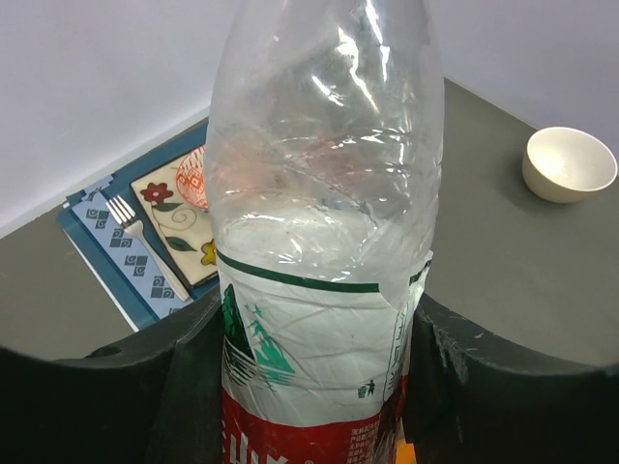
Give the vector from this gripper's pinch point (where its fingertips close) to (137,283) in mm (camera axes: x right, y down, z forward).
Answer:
(-233, 48, 344)

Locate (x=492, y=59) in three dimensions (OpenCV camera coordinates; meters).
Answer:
(0.318, -0.309, 0.666)

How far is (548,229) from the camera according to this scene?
0.526 meters

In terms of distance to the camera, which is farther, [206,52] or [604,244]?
[206,52]

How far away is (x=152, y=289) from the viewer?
0.488 m

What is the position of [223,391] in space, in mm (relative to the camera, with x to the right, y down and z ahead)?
(-26, 46, 108)

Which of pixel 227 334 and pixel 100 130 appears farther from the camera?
pixel 100 130

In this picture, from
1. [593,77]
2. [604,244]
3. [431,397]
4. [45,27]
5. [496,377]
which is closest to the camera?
[496,377]

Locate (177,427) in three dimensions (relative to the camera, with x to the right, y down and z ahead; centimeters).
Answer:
(-2.8, 4.0, 7.6)

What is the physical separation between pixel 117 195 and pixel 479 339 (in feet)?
1.919

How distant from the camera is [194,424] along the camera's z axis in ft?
0.280

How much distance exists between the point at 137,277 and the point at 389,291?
0.488 meters

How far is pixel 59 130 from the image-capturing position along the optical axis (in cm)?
53.6

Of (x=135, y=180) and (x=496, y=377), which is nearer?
(x=496, y=377)

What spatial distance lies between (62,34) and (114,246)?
27.8 centimetres

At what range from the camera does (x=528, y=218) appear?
53.7cm

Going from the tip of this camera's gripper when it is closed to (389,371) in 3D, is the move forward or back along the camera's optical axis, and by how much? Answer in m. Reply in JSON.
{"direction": "back", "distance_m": 0.062}

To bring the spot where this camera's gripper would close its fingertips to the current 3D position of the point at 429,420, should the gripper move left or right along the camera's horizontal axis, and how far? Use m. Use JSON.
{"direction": "right", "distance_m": 0.026}

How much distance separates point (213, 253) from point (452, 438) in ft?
1.502

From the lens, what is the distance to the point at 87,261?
1.684ft

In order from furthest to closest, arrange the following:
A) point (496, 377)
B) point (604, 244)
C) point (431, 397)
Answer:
point (604, 244)
point (431, 397)
point (496, 377)

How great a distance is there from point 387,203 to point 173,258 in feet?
1.504

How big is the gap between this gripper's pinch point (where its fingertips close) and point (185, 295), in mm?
377

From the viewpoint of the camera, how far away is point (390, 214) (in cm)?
8.1

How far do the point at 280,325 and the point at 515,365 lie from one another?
45 mm

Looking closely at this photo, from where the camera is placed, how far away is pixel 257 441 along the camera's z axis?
0.303 ft

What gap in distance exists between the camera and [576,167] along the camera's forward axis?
54.0 cm
